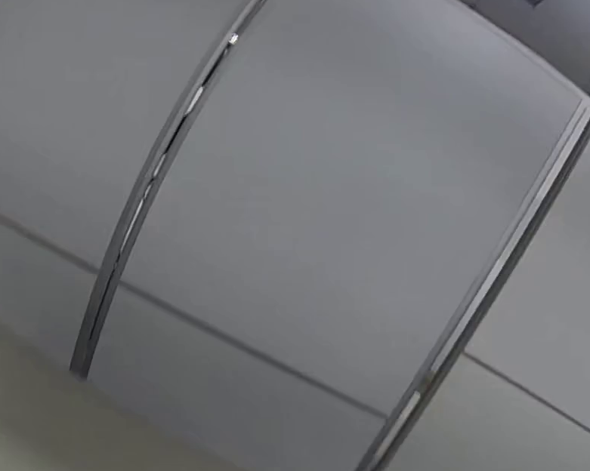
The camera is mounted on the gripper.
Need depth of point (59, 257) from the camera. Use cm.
125.3
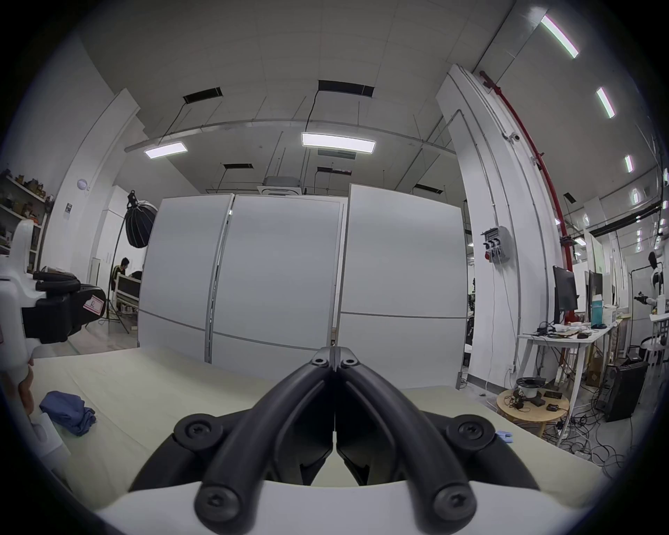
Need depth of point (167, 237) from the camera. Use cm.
149.4
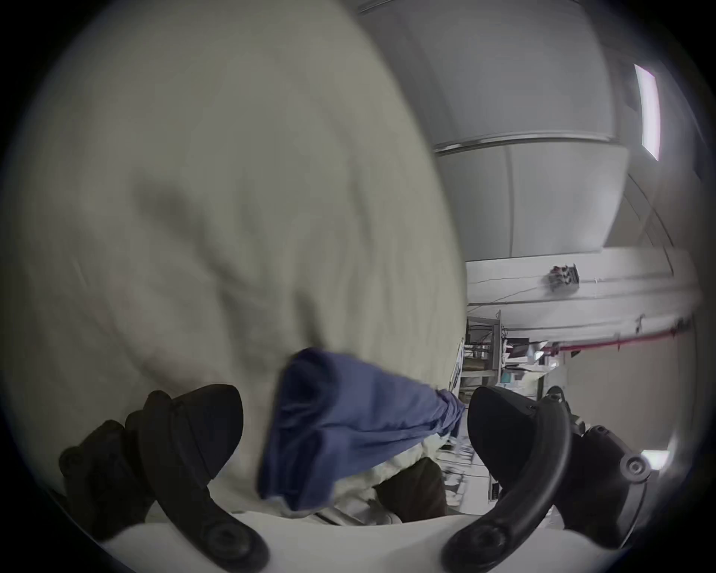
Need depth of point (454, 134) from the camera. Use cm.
99.7
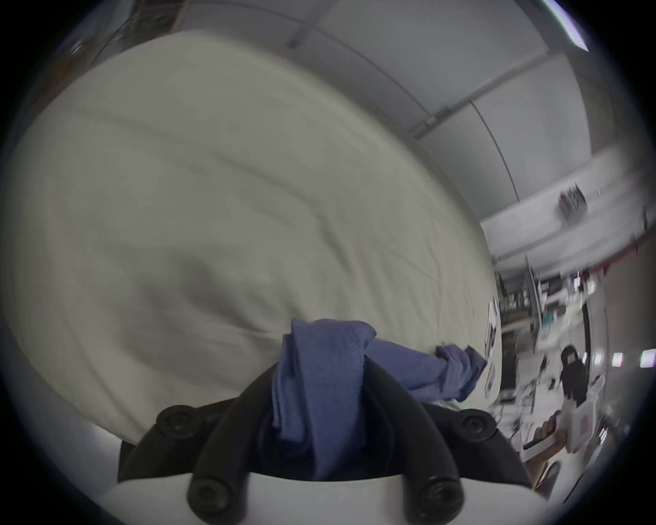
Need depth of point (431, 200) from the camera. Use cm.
59.7
